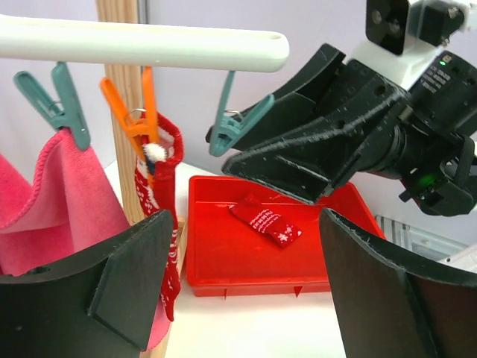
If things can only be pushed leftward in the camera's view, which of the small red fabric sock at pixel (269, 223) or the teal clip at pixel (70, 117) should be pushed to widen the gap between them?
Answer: the teal clip
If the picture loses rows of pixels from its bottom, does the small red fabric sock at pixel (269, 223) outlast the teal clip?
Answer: no
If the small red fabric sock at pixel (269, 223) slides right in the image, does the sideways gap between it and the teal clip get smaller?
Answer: no
